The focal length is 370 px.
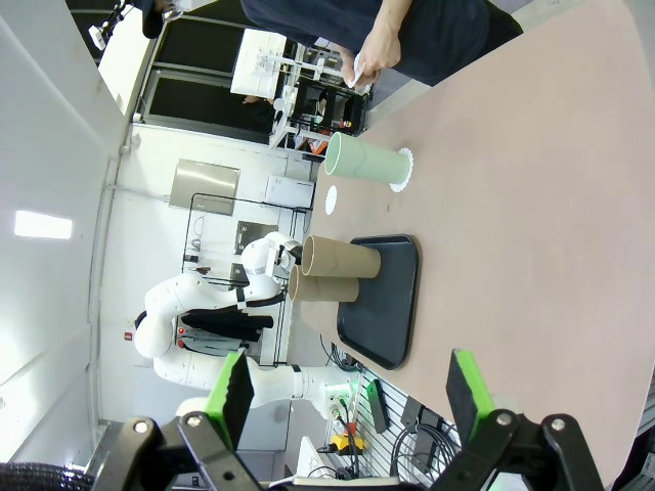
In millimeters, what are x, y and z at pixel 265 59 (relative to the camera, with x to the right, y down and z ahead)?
(-590, -1836, 3030)

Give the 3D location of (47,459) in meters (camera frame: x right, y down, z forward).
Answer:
(-2.838, 2.038, 2.475)

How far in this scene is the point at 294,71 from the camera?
3142 mm

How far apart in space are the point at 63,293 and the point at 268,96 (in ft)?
9.213

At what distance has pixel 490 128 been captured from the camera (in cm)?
50.4

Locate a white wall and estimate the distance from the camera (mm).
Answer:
(61, 123), 2364 mm

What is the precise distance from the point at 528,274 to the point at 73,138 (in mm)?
3608

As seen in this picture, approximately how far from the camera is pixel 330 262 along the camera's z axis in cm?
74.6

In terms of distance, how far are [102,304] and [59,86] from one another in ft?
9.230

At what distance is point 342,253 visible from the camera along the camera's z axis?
758 millimetres

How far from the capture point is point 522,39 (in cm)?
43.3

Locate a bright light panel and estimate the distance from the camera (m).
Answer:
(43, 225), 2.432 m

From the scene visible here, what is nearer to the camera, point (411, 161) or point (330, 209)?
point (411, 161)

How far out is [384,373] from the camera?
71.5cm

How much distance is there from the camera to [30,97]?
5.761 feet

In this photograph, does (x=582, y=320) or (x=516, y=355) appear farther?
(x=516, y=355)

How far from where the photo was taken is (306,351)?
4049 millimetres

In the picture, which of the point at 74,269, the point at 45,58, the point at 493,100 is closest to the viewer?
the point at 493,100

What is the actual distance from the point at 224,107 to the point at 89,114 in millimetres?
1978
